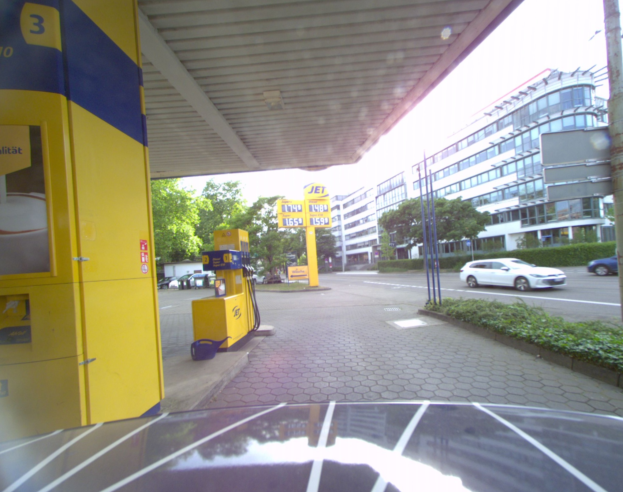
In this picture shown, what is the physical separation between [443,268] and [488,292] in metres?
24.9

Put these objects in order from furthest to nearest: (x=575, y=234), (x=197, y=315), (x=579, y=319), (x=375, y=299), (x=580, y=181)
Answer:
1. (x=575, y=234)
2. (x=375, y=299)
3. (x=579, y=319)
4. (x=580, y=181)
5. (x=197, y=315)

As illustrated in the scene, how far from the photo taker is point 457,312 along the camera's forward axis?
22.1ft

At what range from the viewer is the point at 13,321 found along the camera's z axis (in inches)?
74.7

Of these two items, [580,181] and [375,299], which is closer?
[580,181]

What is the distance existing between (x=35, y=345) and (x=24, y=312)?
22 centimetres

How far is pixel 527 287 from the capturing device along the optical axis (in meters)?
11.7

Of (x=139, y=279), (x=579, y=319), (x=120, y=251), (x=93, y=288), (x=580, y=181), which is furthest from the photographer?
(x=579, y=319)

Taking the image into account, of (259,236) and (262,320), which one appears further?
(259,236)

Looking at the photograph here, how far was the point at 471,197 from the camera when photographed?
133 ft

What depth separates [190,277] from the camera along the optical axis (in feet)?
100

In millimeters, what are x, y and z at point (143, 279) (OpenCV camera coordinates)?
(-1601, 330, 2817)

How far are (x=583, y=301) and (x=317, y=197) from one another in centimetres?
1619

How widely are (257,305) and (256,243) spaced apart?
12.8 meters

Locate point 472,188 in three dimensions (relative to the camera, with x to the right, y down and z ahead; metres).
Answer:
(24.23, -8.52, 40.31)

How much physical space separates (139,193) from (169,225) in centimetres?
3654

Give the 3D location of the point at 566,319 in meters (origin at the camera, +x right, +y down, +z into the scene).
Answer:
(6.89, 1.97, 6.88)

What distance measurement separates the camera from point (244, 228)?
26.7 meters

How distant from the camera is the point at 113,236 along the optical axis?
8.22 ft

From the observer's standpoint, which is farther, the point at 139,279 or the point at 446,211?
the point at 446,211

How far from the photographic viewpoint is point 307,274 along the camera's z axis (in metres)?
23.7

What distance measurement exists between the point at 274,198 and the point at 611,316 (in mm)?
23939

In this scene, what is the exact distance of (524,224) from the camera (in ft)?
109
